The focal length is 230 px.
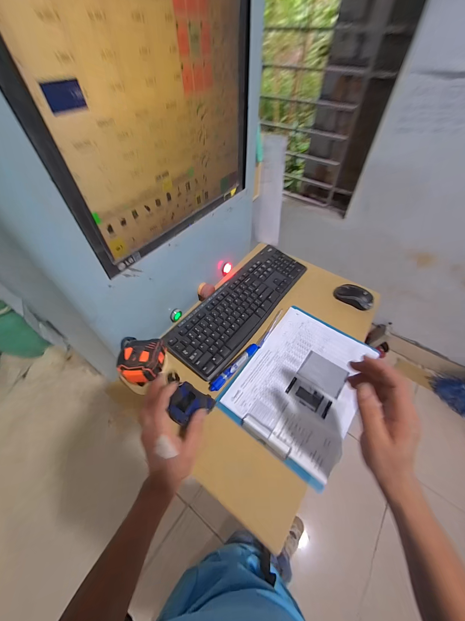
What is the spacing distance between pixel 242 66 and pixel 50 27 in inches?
11.79

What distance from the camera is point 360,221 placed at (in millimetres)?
1455

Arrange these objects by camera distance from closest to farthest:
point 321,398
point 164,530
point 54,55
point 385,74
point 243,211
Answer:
1. point 54,55
2. point 321,398
3. point 243,211
4. point 385,74
5. point 164,530

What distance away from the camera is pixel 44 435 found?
1.370 m

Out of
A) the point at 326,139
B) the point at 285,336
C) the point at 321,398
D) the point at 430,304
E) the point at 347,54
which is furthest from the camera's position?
the point at 430,304

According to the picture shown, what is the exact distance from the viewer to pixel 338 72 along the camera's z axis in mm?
1094

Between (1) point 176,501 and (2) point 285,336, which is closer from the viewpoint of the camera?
(2) point 285,336

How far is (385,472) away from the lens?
267mm

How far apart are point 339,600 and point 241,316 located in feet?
6.231

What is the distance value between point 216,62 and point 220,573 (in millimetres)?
805

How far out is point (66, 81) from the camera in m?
0.227

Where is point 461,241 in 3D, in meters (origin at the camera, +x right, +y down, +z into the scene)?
(1.164, -0.346, 1.170)

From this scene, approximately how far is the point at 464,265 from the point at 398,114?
2.728 feet

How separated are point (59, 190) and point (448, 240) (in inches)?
64.99

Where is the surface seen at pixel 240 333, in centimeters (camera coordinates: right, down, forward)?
(1.9, 5.3, 52.8)

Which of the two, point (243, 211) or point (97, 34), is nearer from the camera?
point (97, 34)

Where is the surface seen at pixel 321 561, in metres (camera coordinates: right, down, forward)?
(0.567, 1.592, 1.455)

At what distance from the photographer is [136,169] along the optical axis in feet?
1.061

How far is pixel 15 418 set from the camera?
4.505 feet

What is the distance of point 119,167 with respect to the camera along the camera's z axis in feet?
0.995

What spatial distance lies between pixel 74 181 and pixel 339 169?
1411 mm

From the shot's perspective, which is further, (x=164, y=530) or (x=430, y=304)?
(x=430, y=304)

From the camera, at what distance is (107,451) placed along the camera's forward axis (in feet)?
5.030
